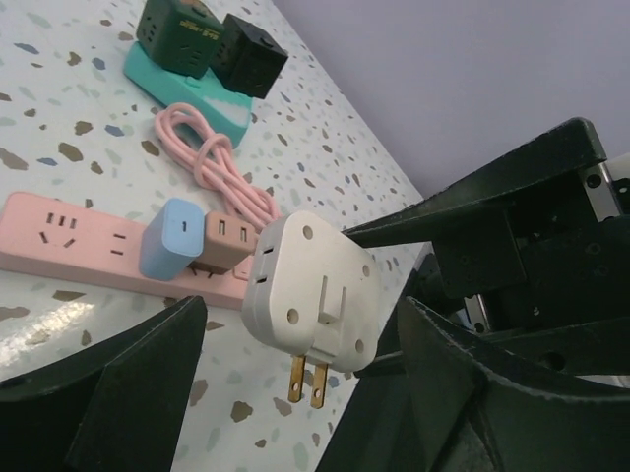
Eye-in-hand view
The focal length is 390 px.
Does the TCP fall short of the blue block near [173, 236] after 4 cm along its heading?
1: Yes
2: No
Answer: 1
Is the robot's tool lined up with the teal power strip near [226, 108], allowing 5.1 cm of error?
1: No
2: Yes
Answer: 1
The distance from the gripper fingertips to the plug near [311, 300] is what?
Answer: 0.5 cm
Could you estimate how far the brass prong near [298, 364] is from the fingertips of the gripper?
1: 0.7 cm
2: 2.4 cm
3: 1.3 cm
Answer: 2
What's the approach-axis offset to the teal power strip from the fingertips?
1: 93.9 cm
2: 171.9 cm
3: 28.0 cm
4: 51.3 cm
Answer: 3
To center the gripper on the blue block near [173, 236], go left or right?
1: left
2: right
Answer: 1
